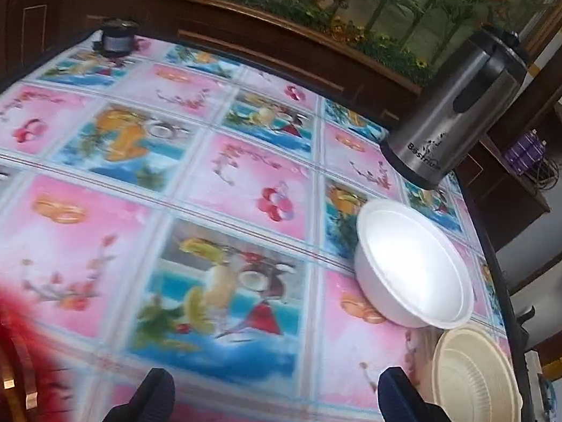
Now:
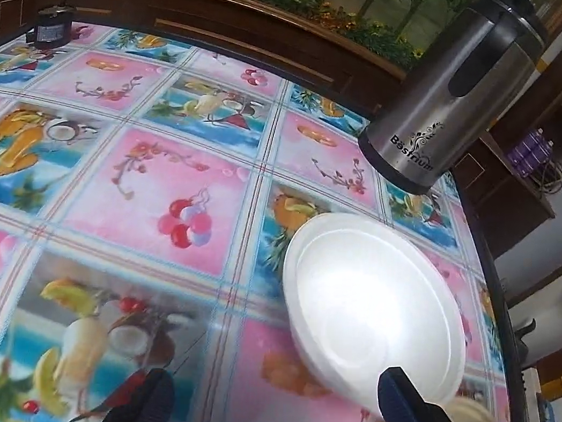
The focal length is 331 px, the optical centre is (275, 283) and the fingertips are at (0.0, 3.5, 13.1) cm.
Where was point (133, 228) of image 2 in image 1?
[240, 206]
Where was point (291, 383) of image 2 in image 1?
[360, 313]
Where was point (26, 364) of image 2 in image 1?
[175, 298]
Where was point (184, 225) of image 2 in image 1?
[275, 206]
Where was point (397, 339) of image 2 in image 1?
[425, 291]
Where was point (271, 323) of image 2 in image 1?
[344, 273]
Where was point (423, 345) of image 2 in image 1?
[444, 296]
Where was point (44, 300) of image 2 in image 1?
[183, 253]
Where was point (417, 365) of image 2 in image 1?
[439, 308]
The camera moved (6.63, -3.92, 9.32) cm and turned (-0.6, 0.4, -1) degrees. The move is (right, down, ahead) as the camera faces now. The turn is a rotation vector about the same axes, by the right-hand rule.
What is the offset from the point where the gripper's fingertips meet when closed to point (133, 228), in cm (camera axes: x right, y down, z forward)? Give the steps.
Match in image 1: (240, 206)
Lens distortion: too large to triangulate
Depth by eye ~ 21.8 cm
Right of the camera ~ -10.0 cm
Down from the camera ~ -3.9 cm
From the fingertips = (right, down, depth) - fingertips = (-10.0, -3.9, 21.8) - (0.0, 3.5, 13.1) = (-10.0, -7.4, 8.7) cm
Would the fingertips close on that exact spot? no
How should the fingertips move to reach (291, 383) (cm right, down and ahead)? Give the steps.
Match in image 1: (360, 313)
Lens distortion: small
With the camera's turn undone = (360, 313) rotated by (0.6, -0.4, 1) degrees = (357, 311)
Shift in y = 311 - 383 = -72 px
Pixels from centre = 311 - 283 = 28 px
Depth = (focal length * move down - pixels from centre * move ahead) / shift = (331 * (-3.92) - 28 * 9.32) / (-72) = (-1297.52 - 260.96) / (-72) = -1558.48 / (-72) = 21.6 cm
Right of the camera ~ 1.1 cm
Down from the camera ~ 6.7 cm
From the fingertips = (right, down, depth) - fingertips = (1.1, 6.7, 21.6) - (0.0, 3.5, 13.1) = (1.1, 3.2, 8.5) cm
Would the fingertips close on that exact spot? no
